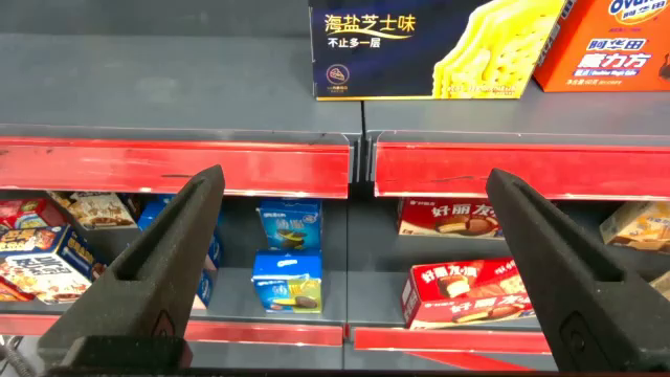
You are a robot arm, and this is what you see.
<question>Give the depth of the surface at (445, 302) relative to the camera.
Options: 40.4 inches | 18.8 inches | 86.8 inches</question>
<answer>18.8 inches</answer>
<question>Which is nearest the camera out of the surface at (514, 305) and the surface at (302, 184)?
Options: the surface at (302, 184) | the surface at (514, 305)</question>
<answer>the surface at (302, 184)</answer>
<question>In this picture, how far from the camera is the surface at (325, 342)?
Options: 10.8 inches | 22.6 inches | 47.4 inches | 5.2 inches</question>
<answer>22.6 inches</answer>
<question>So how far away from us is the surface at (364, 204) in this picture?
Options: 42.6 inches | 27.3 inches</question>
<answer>27.3 inches</answer>
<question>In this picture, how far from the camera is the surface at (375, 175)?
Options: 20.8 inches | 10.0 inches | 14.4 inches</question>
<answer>10.0 inches</answer>
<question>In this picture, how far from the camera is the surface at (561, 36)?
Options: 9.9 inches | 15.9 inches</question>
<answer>9.9 inches</answer>
